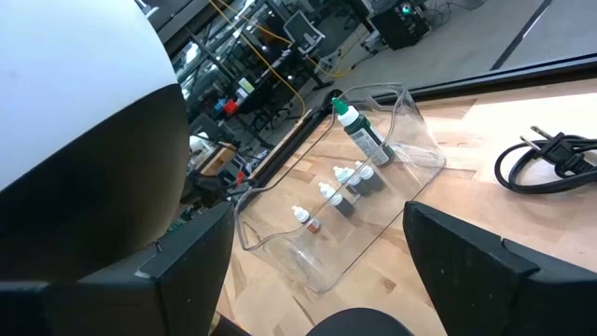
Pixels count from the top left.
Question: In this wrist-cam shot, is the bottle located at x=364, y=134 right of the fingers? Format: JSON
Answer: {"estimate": true}

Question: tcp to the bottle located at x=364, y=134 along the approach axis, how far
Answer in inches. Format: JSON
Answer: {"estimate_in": 11.0}

